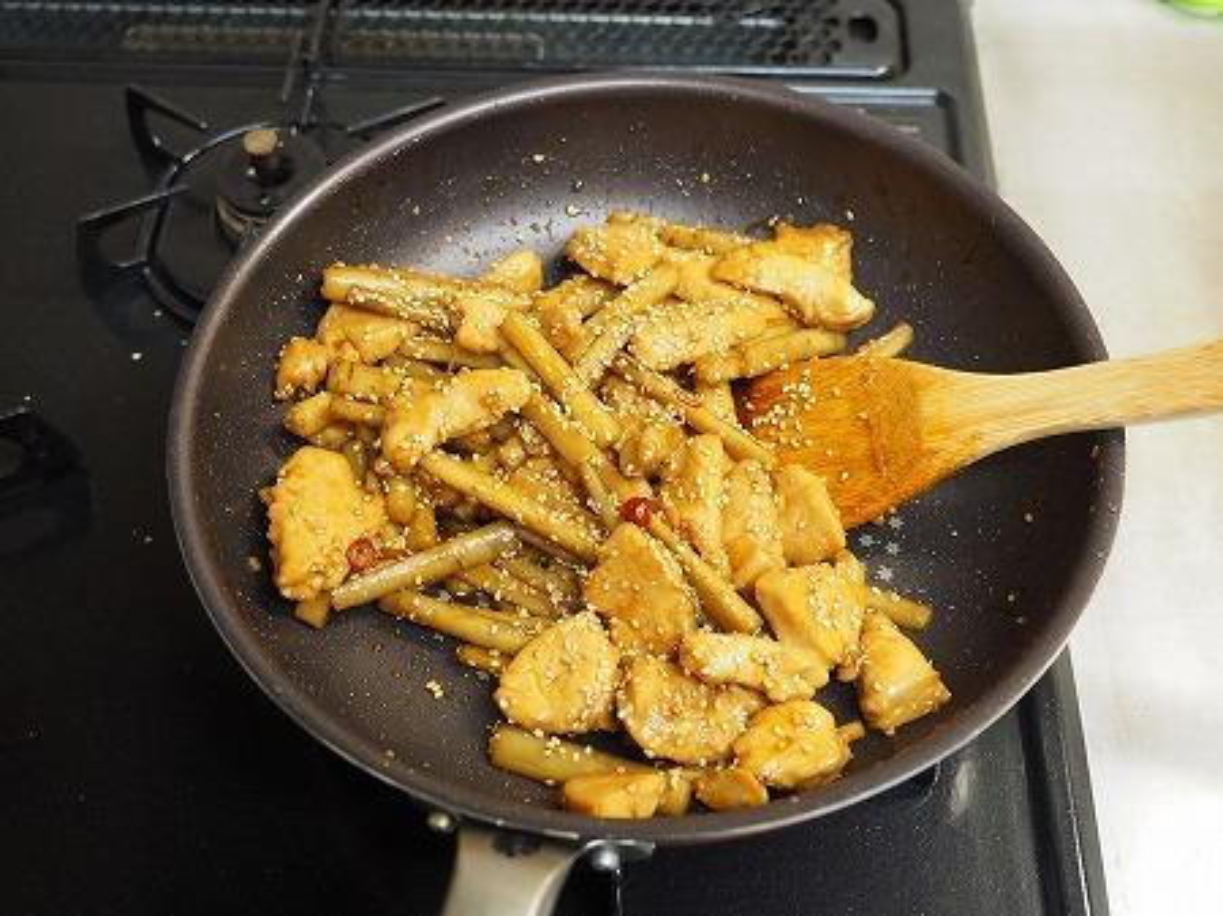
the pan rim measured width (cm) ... 23.7
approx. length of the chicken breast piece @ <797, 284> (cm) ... 4.9
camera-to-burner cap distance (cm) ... 64.5
